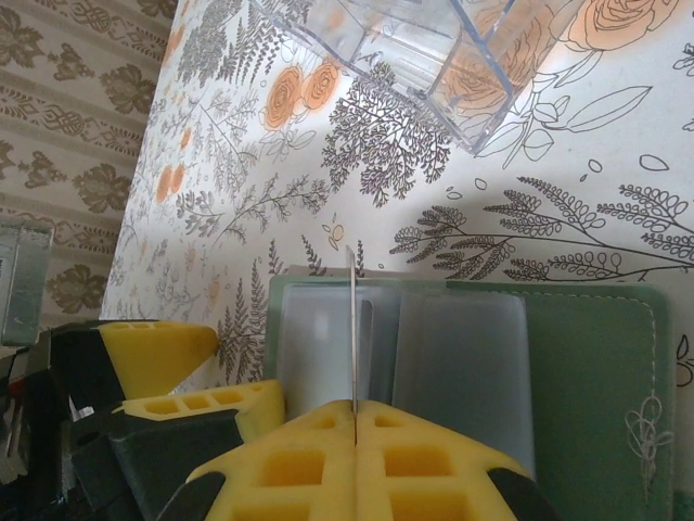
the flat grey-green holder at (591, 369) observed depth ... 10 cm.
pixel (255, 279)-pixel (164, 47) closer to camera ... Pixel (255, 279).
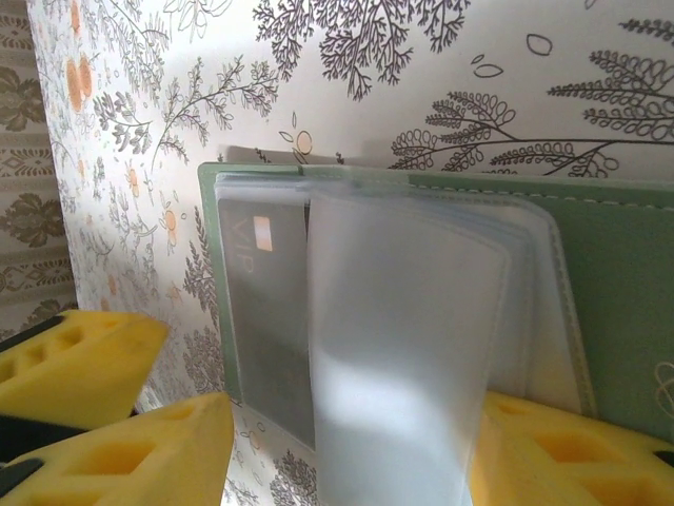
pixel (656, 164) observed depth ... 7 cm.
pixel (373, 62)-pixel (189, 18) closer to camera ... Pixel (373, 62).
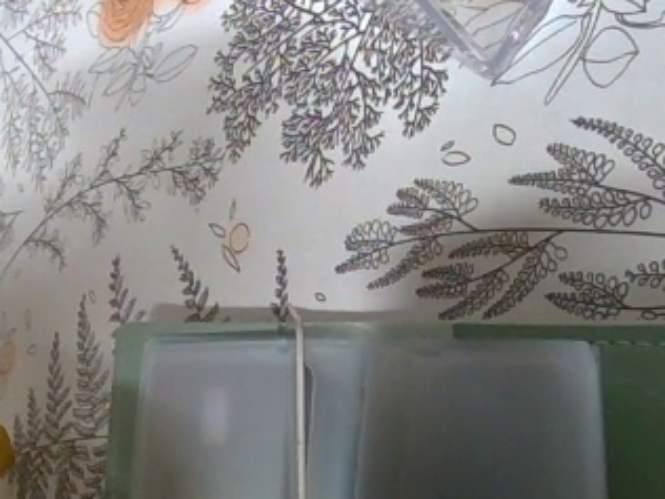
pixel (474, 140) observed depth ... 15 cm.
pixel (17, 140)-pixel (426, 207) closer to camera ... Pixel (426, 207).
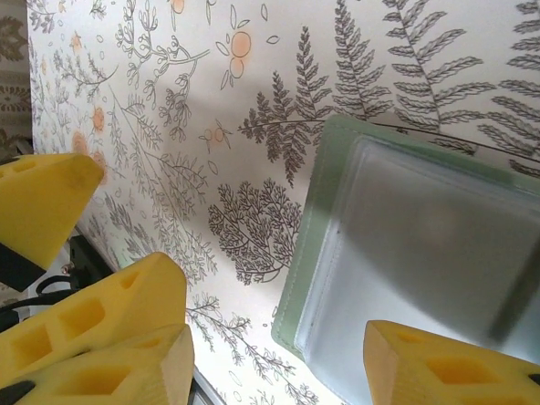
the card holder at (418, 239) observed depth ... 11 cm.
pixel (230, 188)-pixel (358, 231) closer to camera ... Pixel (358, 231).
